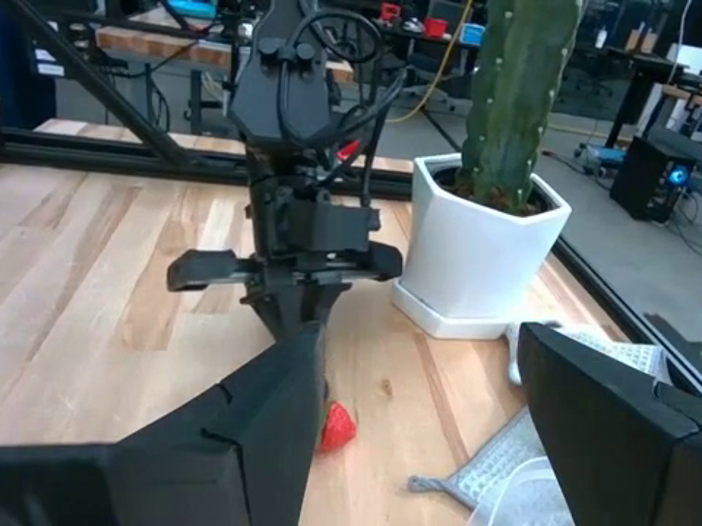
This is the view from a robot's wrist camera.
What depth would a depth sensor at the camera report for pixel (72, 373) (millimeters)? 351 mm
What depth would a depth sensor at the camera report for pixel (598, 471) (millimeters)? 73 mm
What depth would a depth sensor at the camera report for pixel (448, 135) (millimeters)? 4062 mm
